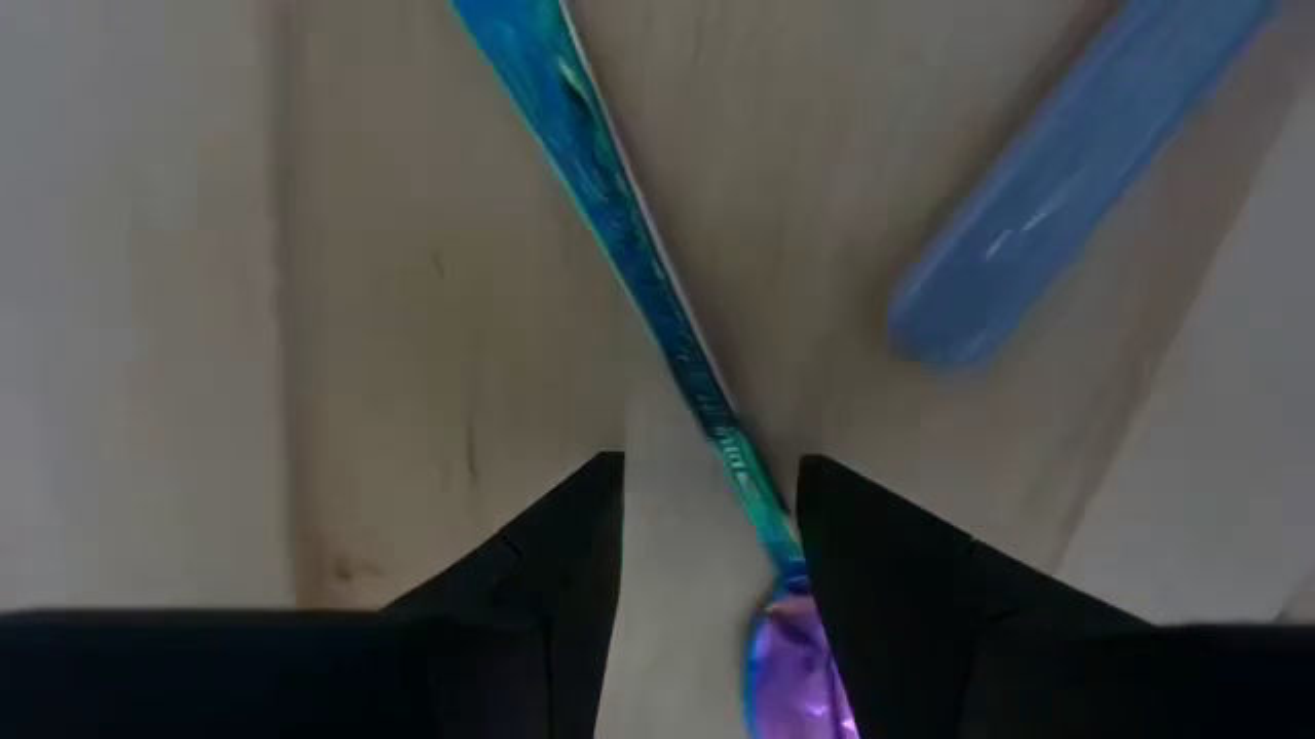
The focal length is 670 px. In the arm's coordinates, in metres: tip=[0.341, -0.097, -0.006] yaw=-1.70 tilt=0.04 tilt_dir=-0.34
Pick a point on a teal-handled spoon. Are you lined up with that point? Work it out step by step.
Teal-handled spoon: at (619, 247)
Going straight down, the gripper lands at: (722, 485)
Offset right in the picture ≈ -0.016 m
Offset up in the picture ≈ 0.039 m
Picture right, in the arm's axes = (cos(yaw), sin(yaw)) = (cos(-1.70), sin(-1.70)) = (-0.129, -0.992)
Picture up, in the arm's axes = (-sin(yaw), cos(yaw)) = (0.992, -0.129)
Move = offset right × picture right + offset up × picture up = -0.016 × (-0.129, -0.992) + 0.039 × (0.992, -0.129) = (0.041, 0.011) m
New position = tip + move = (0.341, -0.097) + (0.041, 0.011) = (0.382, -0.086) m
Distance to move = √(0.041² + 0.011²) = 0.042 m
Lined up (within 0.02 m)? 0.042 ≥ 0.02, so no
